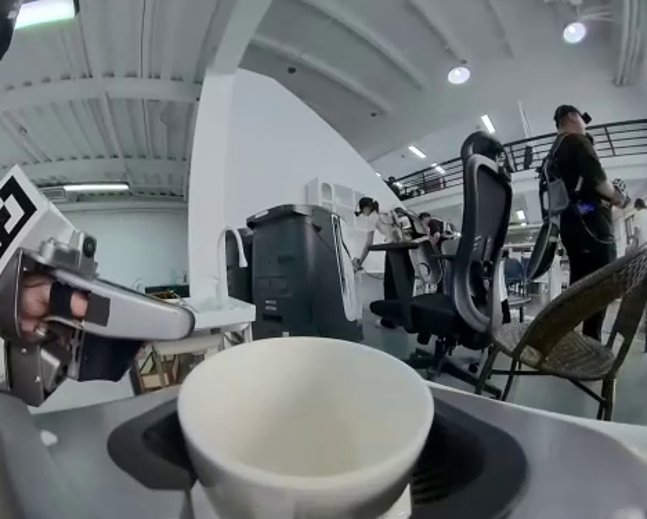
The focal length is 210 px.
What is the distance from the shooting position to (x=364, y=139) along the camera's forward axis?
21.203 feet

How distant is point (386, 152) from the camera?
20.245ft

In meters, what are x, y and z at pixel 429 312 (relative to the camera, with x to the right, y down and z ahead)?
(0.414, 0.197, 0.751)

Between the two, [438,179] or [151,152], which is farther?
[438,179]

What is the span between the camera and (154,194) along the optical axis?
12.016 feet

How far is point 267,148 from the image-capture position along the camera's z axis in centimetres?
245.8

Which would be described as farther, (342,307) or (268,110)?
(268,110)

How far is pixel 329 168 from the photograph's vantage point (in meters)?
3.08

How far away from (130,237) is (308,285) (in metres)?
4.59

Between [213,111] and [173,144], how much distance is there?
1.89 meters

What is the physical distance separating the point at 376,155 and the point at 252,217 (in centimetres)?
639.4

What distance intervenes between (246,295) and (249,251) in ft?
1.11

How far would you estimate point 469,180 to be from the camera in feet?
2.00

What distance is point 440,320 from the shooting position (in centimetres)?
71.4

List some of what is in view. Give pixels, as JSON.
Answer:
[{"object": "white mug", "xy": [304, 418]}]

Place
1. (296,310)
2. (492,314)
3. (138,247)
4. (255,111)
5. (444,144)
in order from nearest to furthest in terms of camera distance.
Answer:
1. (492,314)
2. (296,310)
3. (255,111)
4. (138,247)
5. (444,144)

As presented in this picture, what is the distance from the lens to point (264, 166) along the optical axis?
2416 millimetres

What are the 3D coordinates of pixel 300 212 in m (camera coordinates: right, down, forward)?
(-0.130, -0.272, 1.192)
